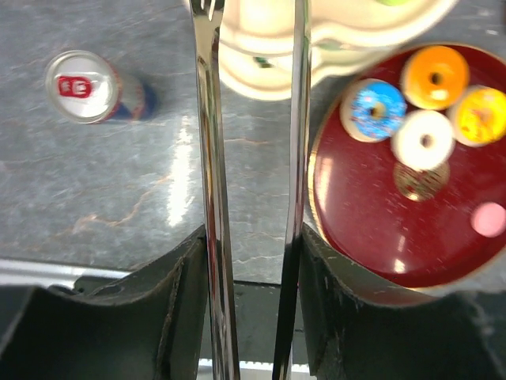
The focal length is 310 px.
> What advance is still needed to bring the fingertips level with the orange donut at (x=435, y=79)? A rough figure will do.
Estimated 24 cm.
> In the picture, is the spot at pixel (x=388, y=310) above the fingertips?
No.
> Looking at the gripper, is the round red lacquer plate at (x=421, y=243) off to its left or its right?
Confirmed: right.
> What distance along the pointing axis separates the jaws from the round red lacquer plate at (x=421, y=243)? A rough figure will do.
13 cm ahead.
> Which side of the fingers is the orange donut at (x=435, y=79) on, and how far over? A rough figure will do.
Maybe 20 cm right.
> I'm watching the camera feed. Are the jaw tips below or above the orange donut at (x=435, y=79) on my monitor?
The jaw tips appear below the orange donut at (x=435, y=79) in the shot.
